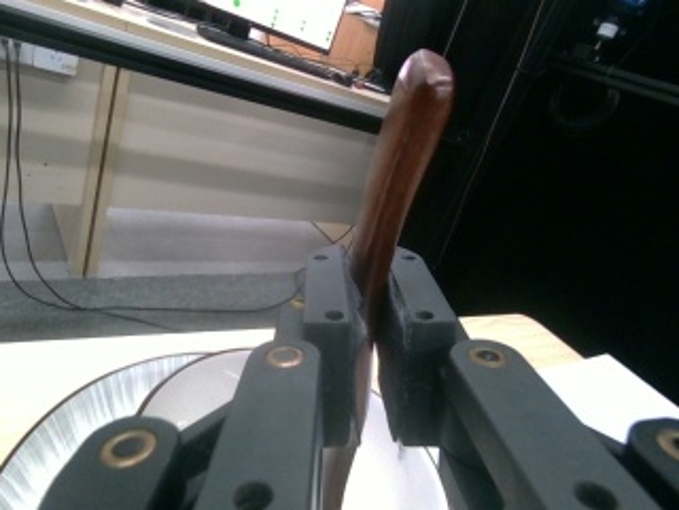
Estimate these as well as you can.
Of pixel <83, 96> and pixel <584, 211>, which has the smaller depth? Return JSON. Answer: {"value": "pixel <83, 96>"}
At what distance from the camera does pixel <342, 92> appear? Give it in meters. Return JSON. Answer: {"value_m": 1.49}
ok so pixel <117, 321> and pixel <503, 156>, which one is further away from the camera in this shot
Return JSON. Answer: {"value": "pixel <503, 156>"}
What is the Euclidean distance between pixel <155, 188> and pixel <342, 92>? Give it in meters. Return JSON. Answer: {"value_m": 0.66}
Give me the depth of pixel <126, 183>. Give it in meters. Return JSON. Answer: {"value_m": 1.27}
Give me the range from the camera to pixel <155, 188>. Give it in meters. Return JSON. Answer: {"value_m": 1.33}
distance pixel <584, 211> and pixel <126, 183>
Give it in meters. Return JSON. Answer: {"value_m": 1.28}
